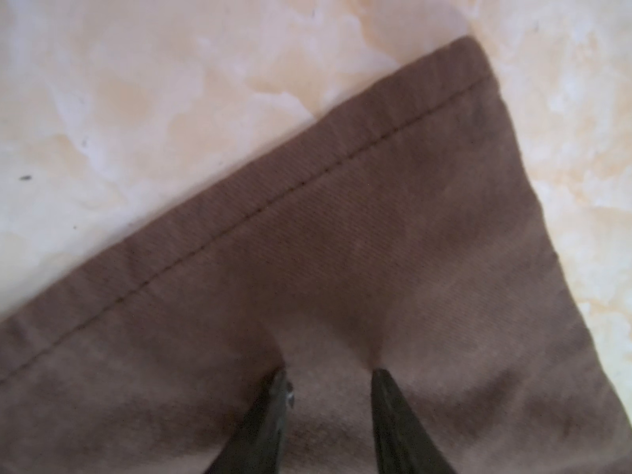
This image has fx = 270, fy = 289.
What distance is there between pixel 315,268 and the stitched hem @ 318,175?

Just about 28 mm.

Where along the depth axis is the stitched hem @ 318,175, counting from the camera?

About 83 mm from the camera.

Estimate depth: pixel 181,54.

Looks like 72 mm.

